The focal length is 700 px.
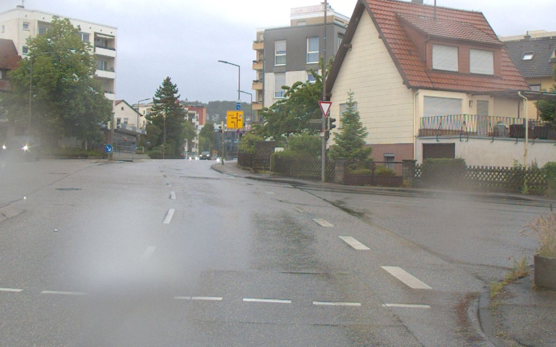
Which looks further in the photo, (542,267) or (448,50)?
(448,50)

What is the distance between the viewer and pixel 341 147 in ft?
105

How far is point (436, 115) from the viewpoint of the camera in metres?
33.2

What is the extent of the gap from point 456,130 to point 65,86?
4820cm

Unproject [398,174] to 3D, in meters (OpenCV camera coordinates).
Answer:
(5.84, 0.02, 33.63)

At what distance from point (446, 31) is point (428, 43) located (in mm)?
2082

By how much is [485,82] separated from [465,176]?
772cm

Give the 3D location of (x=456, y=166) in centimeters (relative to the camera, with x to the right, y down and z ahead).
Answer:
(707, -25, 2755)

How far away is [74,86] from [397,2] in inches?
1766

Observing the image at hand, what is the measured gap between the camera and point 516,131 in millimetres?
31456

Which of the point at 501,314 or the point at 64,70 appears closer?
the point at 501,314

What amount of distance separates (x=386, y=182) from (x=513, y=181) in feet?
18.1

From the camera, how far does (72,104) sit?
234 feet

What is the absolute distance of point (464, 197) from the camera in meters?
24.4

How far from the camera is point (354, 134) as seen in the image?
3216 cm

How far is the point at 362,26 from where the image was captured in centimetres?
3635

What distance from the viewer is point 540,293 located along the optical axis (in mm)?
7152

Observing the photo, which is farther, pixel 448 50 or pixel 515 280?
pixel 448 50

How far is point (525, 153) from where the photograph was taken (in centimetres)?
3166

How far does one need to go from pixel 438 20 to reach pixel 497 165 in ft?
31.3

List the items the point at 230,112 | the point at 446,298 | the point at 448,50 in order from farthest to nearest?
1. the point at 230,112
2. the point at 448,50
3. the point at 446,298

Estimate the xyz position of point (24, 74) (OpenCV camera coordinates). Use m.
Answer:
(-26.18, -9.82, 72.11)

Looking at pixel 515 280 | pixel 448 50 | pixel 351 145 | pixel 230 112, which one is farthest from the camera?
pixel 230 112
